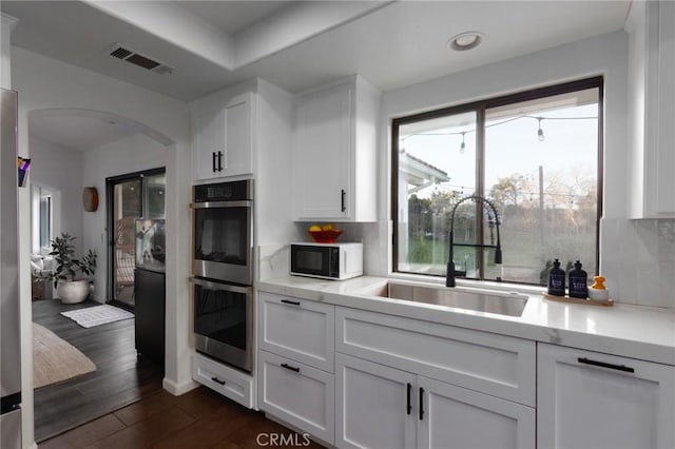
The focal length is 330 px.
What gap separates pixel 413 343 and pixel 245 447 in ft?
4.11

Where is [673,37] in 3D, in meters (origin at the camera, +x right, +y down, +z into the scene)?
(1.34, -0.75, 1.31)

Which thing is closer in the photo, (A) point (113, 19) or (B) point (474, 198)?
(A) point (113, 19)

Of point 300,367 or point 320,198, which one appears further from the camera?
point 320,198

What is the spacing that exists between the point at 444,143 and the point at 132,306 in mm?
5011

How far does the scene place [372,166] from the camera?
2473 mm

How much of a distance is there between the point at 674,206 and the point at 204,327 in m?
2.83

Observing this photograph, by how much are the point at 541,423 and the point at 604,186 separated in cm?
127

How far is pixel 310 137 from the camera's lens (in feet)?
8.11

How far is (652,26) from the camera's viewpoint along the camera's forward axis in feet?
4.43

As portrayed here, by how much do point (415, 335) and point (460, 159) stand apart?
1.33 metres

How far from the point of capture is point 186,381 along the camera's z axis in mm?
2615

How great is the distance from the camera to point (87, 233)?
5.73 metres

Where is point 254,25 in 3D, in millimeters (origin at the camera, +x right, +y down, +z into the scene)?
(-504, -1210, 1997)

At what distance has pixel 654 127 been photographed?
1370mm

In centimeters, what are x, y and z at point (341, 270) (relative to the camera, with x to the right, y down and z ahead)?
(3, 32, 226)

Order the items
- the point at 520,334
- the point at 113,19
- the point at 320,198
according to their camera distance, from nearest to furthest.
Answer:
the point at 520,334 < the point at 113,19 < the point at 320,198

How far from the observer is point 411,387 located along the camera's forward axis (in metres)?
1.61

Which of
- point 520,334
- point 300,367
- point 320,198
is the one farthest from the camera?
point 320,198

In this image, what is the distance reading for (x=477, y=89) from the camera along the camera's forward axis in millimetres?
2137

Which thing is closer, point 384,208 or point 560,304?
point 560,304

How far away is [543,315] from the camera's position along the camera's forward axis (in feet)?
4.74

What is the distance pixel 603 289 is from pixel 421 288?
3.15ft
